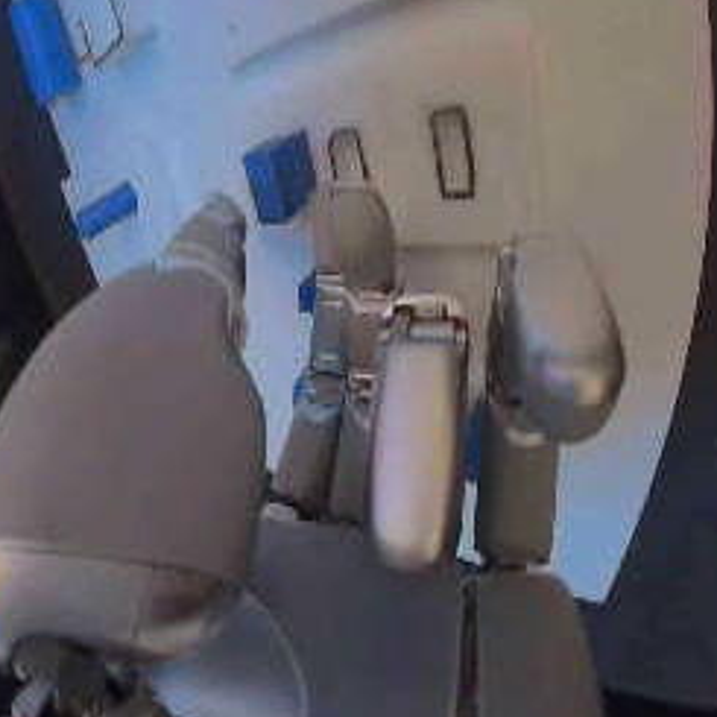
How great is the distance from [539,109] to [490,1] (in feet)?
0.091

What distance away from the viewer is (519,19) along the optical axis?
0.090m

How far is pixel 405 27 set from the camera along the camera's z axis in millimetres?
104

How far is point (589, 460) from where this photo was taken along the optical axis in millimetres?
159

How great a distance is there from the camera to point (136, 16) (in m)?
0.130

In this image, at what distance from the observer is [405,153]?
0.401ft

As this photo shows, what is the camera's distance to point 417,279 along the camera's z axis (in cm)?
15.0

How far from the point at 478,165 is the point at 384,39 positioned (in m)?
0.042

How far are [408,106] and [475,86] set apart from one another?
0.022 meters

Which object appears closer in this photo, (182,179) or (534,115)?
(534,115)

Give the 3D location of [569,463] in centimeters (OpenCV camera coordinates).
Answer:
(9.4, 3.8, 16.6)

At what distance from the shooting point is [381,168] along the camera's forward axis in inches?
5.08

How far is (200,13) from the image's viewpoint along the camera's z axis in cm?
12.6

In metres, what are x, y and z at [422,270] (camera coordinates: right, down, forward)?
(0.024, -0.025, 0.147)

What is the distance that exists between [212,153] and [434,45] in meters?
0.111

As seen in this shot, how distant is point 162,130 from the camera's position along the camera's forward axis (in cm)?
17.2

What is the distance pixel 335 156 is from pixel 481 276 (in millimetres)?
62

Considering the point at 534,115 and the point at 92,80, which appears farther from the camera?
the point at 92,80

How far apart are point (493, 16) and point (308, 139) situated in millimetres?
74

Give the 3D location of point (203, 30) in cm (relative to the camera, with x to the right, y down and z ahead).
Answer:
(-5.9, -10.8, 13.0)
